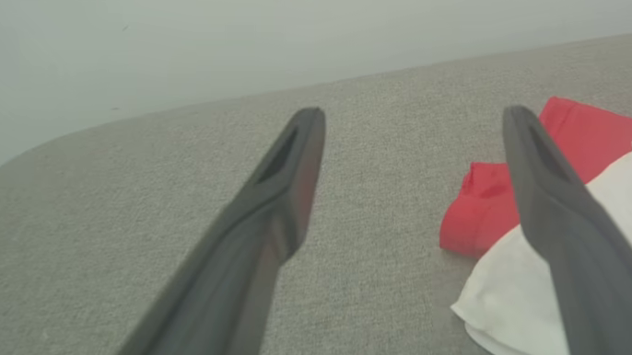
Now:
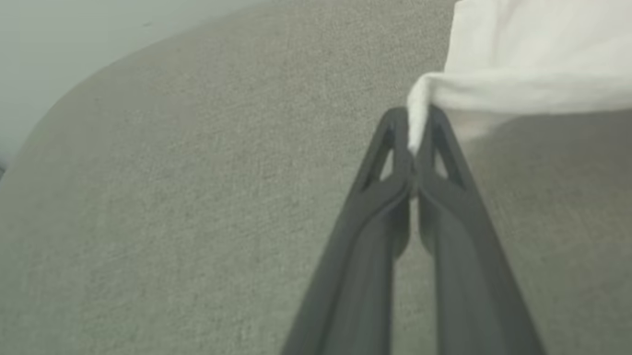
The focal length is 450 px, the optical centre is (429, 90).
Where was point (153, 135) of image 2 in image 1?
[75, 185]
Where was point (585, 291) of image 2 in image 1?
[296, 306]
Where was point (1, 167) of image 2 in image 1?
out of view
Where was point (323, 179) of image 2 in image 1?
[174, 225]
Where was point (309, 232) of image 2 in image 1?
[149, 257]
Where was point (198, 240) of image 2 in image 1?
[75, 256]
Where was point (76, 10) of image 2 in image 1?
[58, 87]
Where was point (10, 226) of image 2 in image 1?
out of view
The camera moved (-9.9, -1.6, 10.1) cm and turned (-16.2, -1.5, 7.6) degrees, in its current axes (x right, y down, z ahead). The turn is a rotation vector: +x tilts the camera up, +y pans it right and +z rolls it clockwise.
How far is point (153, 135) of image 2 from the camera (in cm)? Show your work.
In image 1: (75, 185)
Lens distortion: too large to triangulate
Estimated depth ≈ 25.9 cm
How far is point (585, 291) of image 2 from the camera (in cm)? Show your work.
In image 1: (296, 306)
Lens distortion: small
Corrected for the turn = (296, 306) rotated by (16.2, 1.5, -7.6) degrees = (339, 177)
Disparity in x = 339 − 585 = -246 px
Pixels from centre = 339 − 429 = -90 px
Depth = (focal length × move right − pixels from centre × move ahead) / disparity = (450 × (-9.9) − (-90) × 10.1) / (-246) = (-4455 − (-909)) / (-246) = -3546 / (-246) = 14.4 cm
